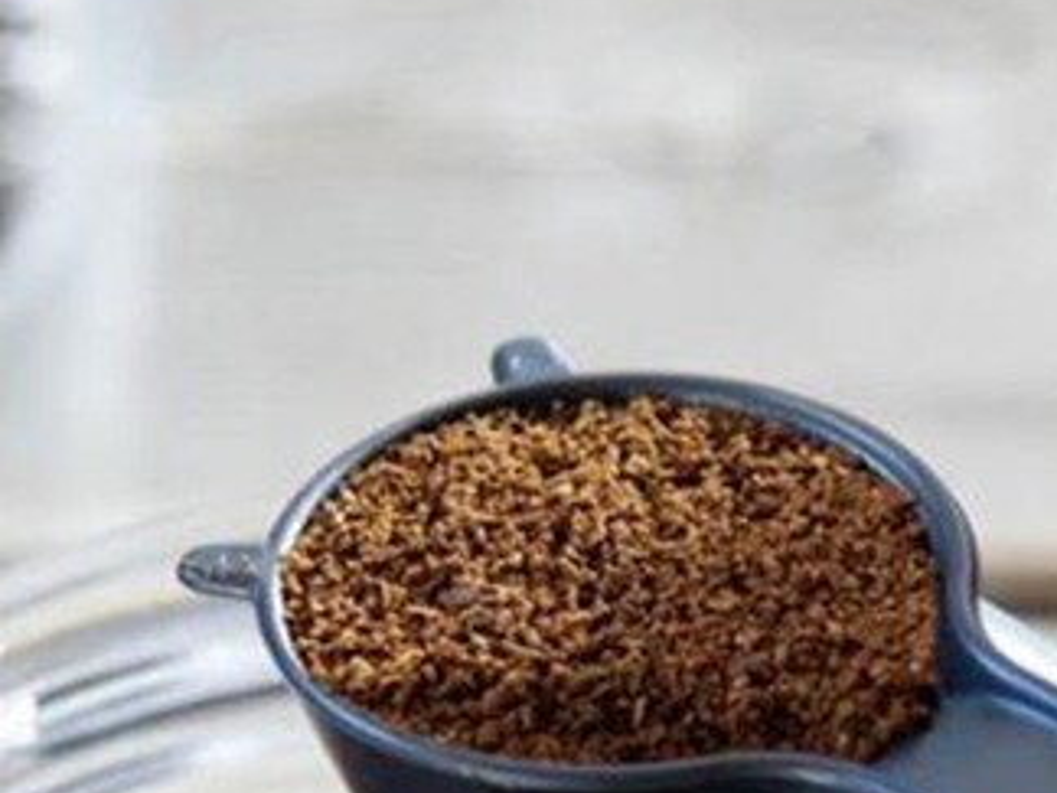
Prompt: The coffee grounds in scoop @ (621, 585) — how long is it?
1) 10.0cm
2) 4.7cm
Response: 2) 4.7cm

